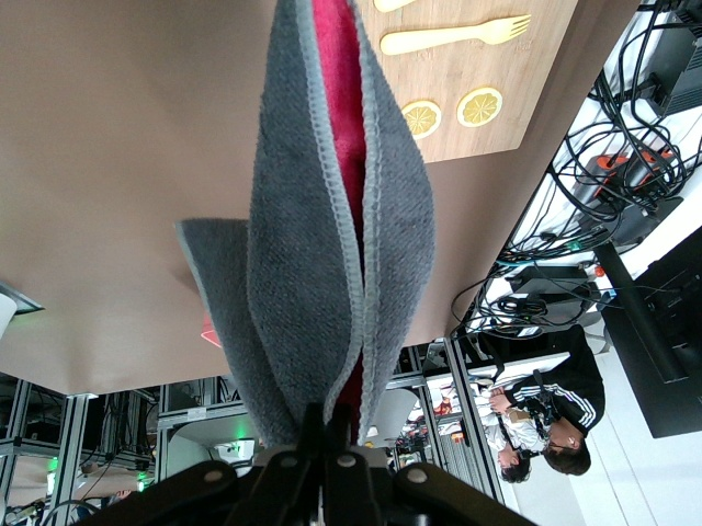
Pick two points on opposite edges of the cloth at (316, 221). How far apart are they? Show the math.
Physical span ≈ 13.7 cm
Edge pixels: (244, 402), (379, 66)
Span in pixels = √((379 - 244)² + (402 - 66)²) = 362 px
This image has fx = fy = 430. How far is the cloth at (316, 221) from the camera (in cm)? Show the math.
Distance = focal length · physical span / span in pixels = 430 · 13.7 / 362 = 16.3 cm
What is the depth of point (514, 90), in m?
0.525
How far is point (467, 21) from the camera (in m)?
0.436
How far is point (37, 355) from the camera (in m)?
0.970
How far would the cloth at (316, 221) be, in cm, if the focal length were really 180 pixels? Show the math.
Distance = focal length · physical span / span in pixels = 180 · 13.7 / 362 = 6.8 cm
